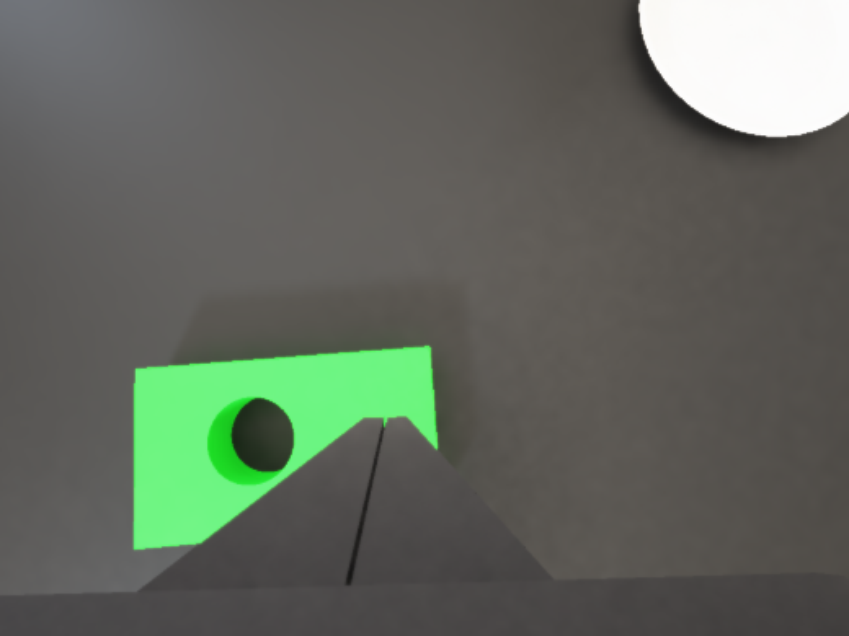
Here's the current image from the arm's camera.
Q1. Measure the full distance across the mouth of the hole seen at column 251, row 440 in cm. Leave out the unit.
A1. 3.5

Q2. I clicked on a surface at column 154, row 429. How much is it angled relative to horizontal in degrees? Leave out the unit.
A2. 0

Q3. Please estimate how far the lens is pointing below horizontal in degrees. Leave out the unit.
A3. 83

